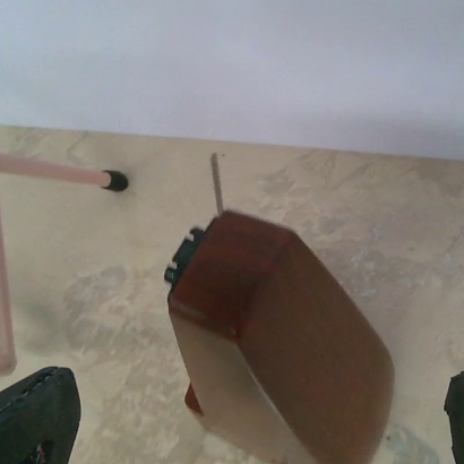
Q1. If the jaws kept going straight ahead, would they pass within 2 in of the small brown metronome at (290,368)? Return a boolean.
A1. True

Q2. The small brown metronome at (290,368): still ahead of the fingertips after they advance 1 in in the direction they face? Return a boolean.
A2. True

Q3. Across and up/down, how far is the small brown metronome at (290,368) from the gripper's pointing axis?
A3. Right by 0.4 in, down by 1.3 in

